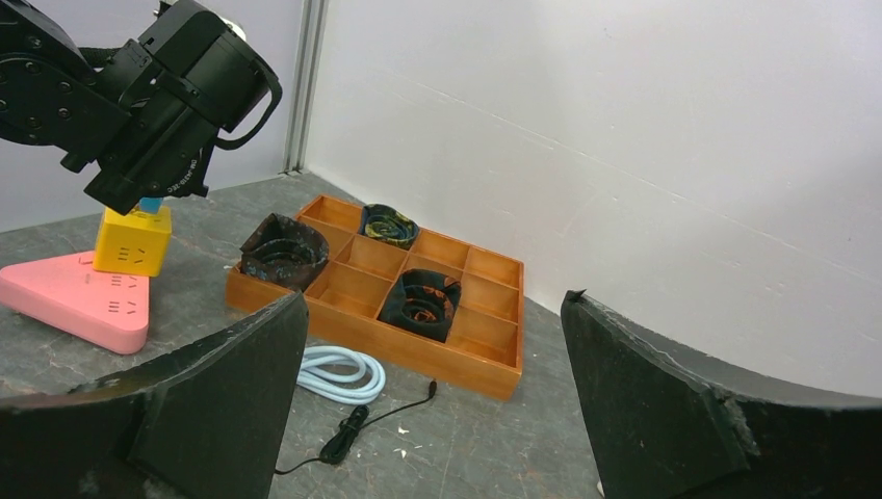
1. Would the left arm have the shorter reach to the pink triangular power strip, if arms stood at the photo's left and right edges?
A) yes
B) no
A) yes
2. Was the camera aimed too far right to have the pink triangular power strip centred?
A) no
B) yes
B) yes
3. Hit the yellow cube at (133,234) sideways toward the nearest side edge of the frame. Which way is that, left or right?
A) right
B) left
B) left
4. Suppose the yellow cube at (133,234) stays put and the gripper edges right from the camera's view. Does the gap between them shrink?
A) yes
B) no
B) no
